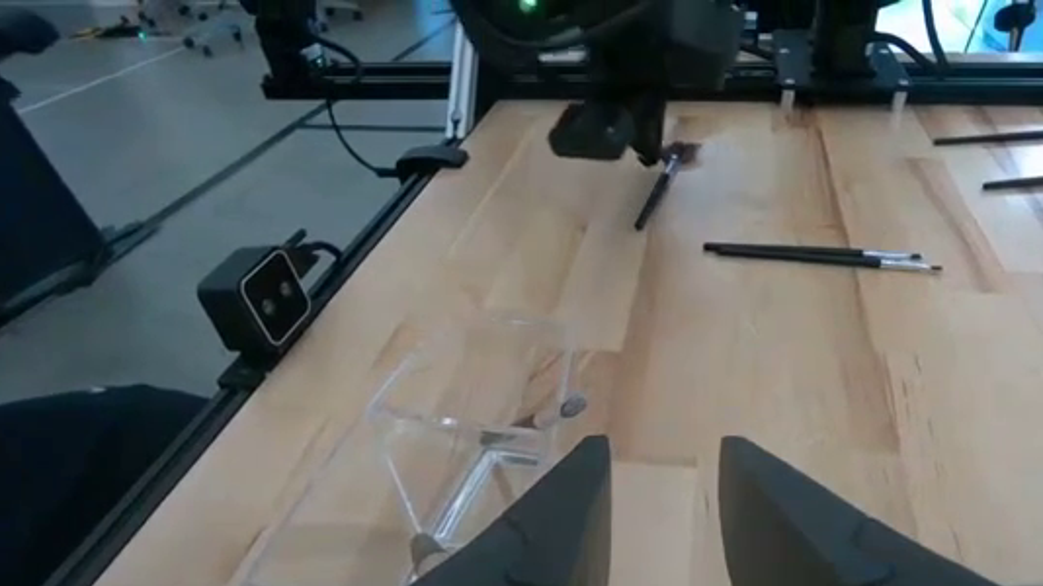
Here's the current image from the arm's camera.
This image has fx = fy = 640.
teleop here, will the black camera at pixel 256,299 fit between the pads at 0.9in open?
no

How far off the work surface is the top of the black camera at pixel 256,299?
2.1in

